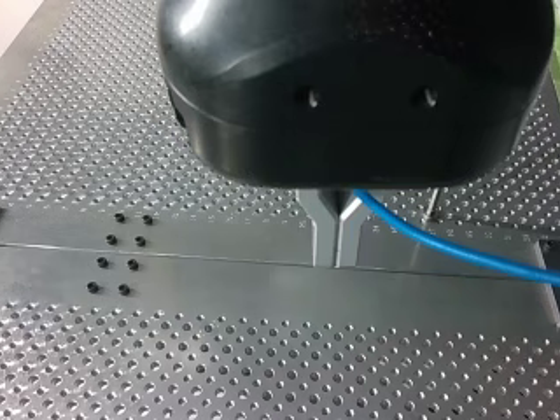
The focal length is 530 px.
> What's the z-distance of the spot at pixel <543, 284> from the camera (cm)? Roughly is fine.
52 centimetres.
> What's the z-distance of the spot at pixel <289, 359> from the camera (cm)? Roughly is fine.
47 centimetres.
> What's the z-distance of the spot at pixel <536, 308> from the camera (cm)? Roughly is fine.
50 centimetres.
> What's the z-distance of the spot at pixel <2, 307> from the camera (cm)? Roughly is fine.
51 centimetres.
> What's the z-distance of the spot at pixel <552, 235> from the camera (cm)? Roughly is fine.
56 centimetres.
